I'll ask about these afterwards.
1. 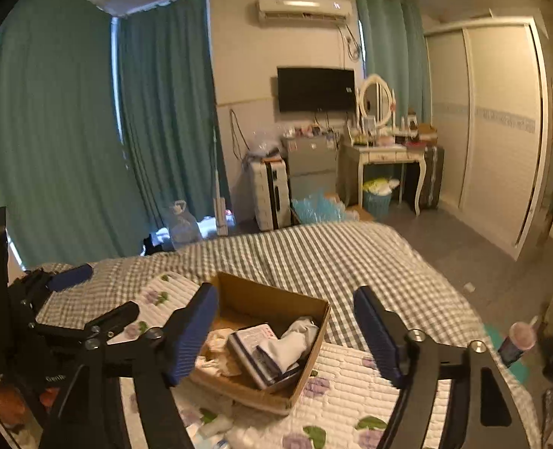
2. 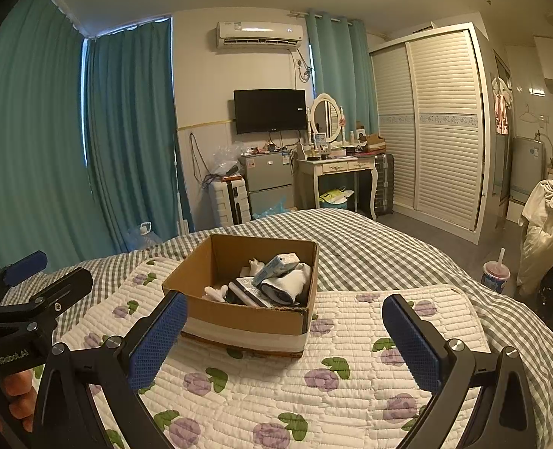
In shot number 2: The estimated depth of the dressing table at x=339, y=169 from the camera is 210 cm.
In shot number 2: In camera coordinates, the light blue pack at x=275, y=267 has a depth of 36 cm.
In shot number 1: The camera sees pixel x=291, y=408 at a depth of 25 cm.
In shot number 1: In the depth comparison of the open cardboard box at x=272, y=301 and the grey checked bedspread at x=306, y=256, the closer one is the open cardboard box.
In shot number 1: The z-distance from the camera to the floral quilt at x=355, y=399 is 28 cm.
